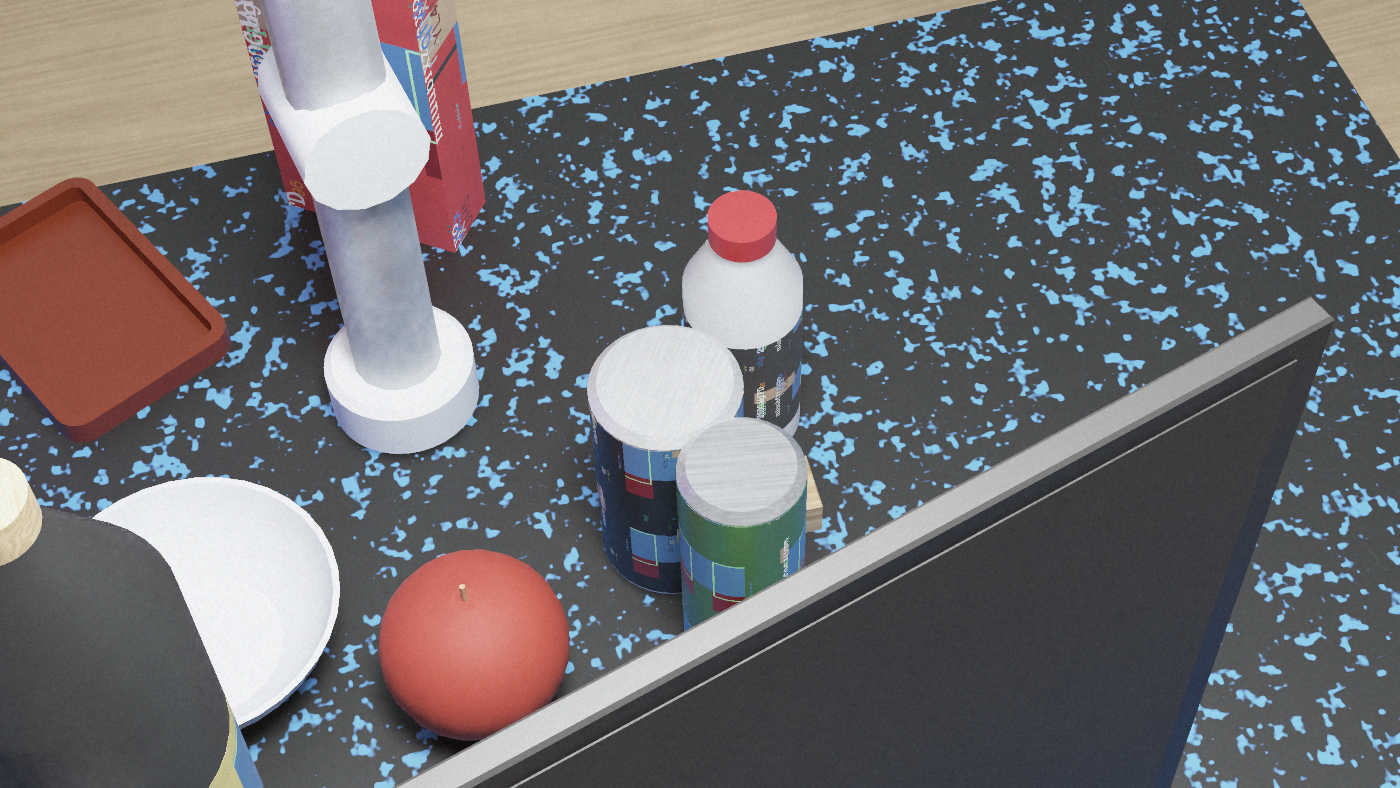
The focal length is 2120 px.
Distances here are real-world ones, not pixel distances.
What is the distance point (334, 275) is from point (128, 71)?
1.279m

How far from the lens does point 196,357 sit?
1.042 metres

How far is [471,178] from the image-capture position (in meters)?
1.085

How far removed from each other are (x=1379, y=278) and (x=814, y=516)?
1.070ft

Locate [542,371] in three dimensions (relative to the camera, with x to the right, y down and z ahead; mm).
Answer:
(-78, -11, 1047)

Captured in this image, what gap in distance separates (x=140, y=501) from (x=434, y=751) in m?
0.178

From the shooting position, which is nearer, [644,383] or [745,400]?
[644,383]

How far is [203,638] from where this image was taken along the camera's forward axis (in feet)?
3.136

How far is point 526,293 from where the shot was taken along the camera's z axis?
1077 millimetres

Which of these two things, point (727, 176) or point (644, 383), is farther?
point (727, 176)

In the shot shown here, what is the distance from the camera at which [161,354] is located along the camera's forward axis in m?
1.055

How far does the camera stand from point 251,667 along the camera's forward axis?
3.105 feet

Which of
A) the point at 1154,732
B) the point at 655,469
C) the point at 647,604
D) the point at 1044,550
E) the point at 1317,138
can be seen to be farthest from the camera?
the point at 1317,138

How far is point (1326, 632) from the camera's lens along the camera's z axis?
950 millimetres

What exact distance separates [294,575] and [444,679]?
122 mm

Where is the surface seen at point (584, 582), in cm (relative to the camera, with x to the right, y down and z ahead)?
(-5.3, 8.7, 97.4)

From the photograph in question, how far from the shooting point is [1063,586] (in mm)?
491
